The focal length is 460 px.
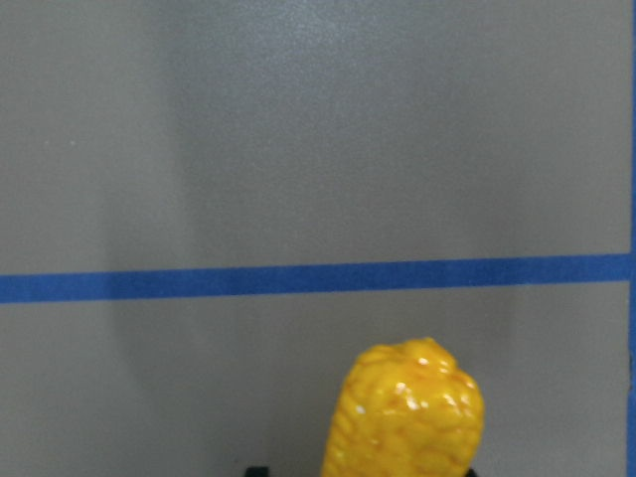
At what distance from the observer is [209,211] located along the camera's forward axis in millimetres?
162

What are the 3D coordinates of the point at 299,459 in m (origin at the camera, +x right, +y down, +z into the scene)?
(-0.007, 0.082, 0.169)

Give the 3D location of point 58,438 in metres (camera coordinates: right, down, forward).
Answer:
(-0.094, 0.073, 0.166)

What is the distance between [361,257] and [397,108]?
2.14 inches

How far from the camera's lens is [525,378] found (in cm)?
16.9

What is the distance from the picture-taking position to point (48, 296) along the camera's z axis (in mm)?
162

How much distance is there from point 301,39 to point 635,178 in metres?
0.130

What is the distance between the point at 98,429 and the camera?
0.166 meters

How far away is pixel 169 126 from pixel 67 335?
8.3 centimetres

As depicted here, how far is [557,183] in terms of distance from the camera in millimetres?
165

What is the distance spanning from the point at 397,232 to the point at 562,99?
0.075 metres

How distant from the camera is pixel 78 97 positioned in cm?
15.8

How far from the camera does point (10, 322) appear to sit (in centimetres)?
16.2

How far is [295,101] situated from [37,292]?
11.3cm

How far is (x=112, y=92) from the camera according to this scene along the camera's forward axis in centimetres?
15.8

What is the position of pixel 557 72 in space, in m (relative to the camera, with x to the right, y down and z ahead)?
(0.085, -0.058, 0.162)

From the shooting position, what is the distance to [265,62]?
6.27 inches
